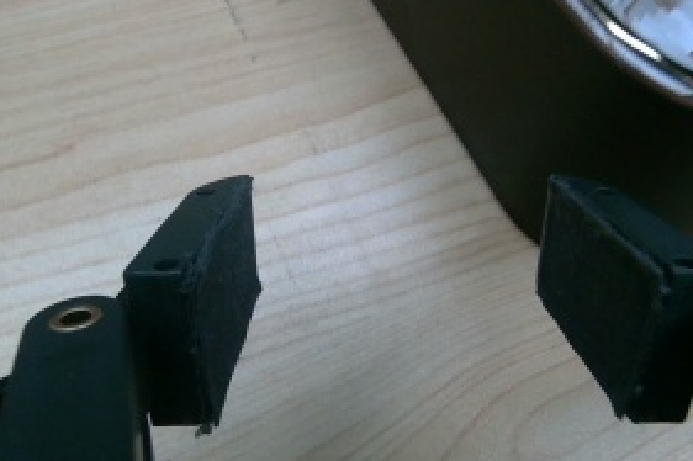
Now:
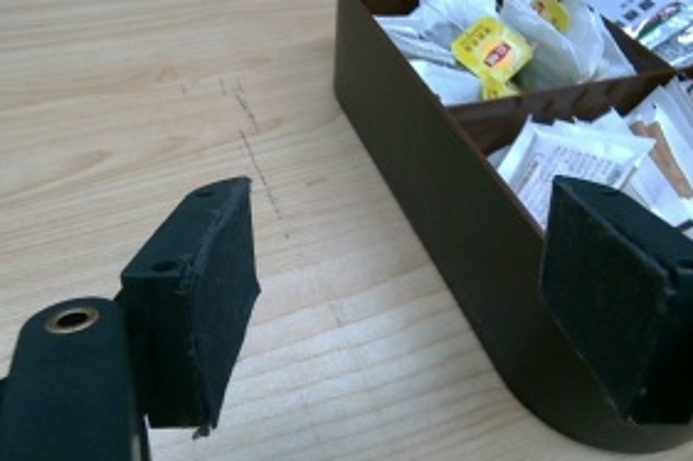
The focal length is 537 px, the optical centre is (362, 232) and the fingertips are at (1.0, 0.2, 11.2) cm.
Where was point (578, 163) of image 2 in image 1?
out of view
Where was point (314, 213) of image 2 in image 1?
[285, 34]
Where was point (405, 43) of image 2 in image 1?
out of view
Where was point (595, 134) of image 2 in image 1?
out of view
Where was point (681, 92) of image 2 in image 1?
out of view
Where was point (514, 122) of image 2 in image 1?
out of view
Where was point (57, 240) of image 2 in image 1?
out of view
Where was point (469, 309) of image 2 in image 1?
[467, 135]
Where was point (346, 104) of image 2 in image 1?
out of view
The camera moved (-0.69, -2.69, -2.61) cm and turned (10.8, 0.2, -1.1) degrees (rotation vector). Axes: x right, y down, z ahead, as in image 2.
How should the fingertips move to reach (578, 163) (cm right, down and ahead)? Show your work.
Same point in image 1: out of view, so can't triangulate
Depth by eye ≈ 19.3 cm
Right of the camera = (x − centre x) × depth / focal length = (578 − 362) × 19.3 / 537 = 7.8 cm
Down from the camera = (y − centre y) × depth / focal length = (163 − 232) × 19.3 / 537 = -2.5 cm
Offset = (right, down, depth) − fingertips = (7.8, -2.5, 19.3) − (1.0, 0.2, 11.2) = (6.8, -2.7, 8.1) cm
If I closed now, would that point be between the fingertips? no
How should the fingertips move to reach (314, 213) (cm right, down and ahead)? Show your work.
Same point in image 1: (285, 34)
Lens distortion: small
Corrected for the turn = (285, 34) rotated by (-10.8, -0.2, 1.1) degrees = (290, 141)
Parallax in y = 141 − 213 = -72 px
Pixels from centre = 141 − 232 = -91 px
Depth = (focal length × move down − pixels from centre × move ahead) / parallax = (537 × (-2.69) − (-91) × (-2.61)) / (-72) = (-1444.53 − 237.51) / (-72) = -1682.04 / (-72) = 23.4 cm
Right of the camera = (x − centre x) × depth / focal length = (314 − 362) × 23.4 / 537 = -2.1 cm
Down from the camera = (y − centre y) × depth / focal length = (213 − 232) × 23.4 / 537 = -0.8 cm
Offset = (right, down, depth) − fingertips = (-2.1, -0.8, 23.4) − (1.0, 0.2, 11.2) = (-3.1, -1.0, 12.2) cm
If I closed now, would that point be between the fingertips? no
